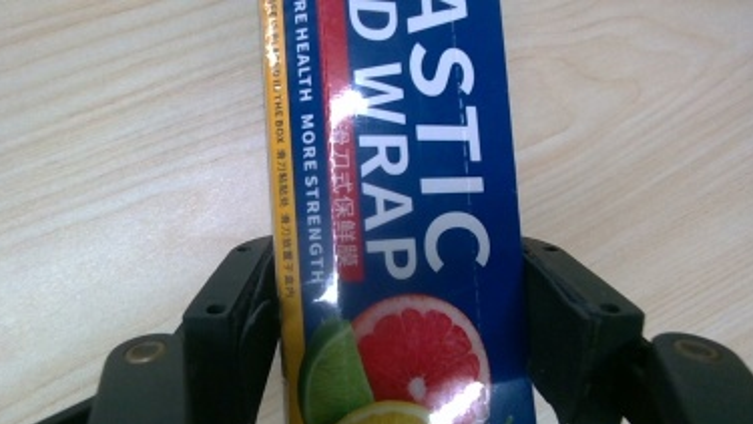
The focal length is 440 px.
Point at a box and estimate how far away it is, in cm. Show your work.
Pixel: (400, 256)
Edges: (277, 249), (519, 231)
Apparent size = √((519 - 277)² + (249 - 231)²) = 243 px
Physical size ≈ 4.7 cm
Distance = focal length × physical size / apparent size = 440 × 4.7 / 243 = 8.5 cm
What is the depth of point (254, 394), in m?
0.076
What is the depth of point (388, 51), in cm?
8.3
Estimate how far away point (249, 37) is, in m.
0.134
